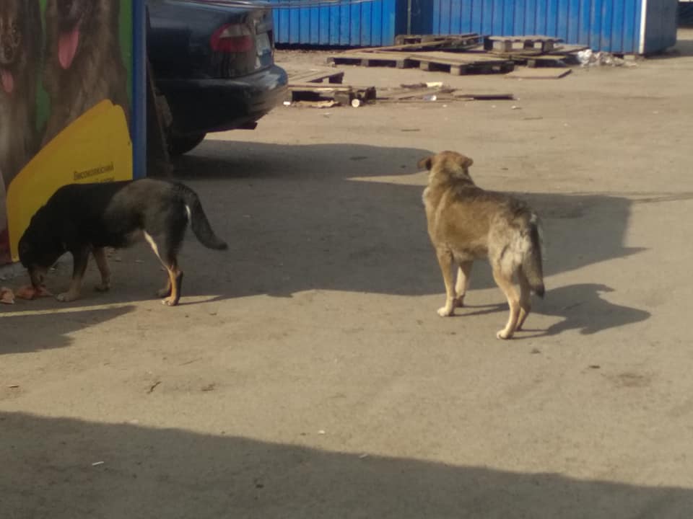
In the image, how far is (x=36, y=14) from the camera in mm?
7770

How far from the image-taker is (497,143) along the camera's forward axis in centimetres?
1404

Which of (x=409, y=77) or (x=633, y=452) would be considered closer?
(x=633, y=452)

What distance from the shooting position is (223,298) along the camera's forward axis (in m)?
7.41

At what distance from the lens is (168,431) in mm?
5156

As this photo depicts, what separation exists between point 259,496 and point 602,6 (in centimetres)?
2407

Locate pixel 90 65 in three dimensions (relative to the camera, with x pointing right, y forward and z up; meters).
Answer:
(-1.85, 8.47, 1.41)

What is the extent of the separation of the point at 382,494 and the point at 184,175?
7639 mm

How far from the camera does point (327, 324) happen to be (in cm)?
685

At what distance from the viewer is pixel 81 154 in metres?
8.40

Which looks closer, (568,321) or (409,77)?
(568,321)

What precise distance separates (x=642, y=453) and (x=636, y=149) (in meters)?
8.97

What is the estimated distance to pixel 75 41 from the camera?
326 inches

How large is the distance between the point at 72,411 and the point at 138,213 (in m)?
2.00

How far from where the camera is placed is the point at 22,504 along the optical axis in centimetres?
439

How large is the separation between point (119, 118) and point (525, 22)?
19847 millimetres

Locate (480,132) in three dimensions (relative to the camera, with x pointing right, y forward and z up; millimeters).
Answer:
(1710, 14961, 1627)

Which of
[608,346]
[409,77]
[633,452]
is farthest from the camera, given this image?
[409,77]

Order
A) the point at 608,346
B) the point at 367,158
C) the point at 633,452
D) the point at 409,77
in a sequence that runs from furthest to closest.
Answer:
the point at 409,77 → the point at 367,158 → the point at 608,346 → the point at 633,452

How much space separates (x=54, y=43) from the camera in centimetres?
803

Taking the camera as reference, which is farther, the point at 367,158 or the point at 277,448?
the point at 367,158

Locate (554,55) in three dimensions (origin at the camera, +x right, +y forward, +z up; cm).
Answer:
(440, 2475, 432)

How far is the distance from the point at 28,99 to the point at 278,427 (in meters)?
3.60
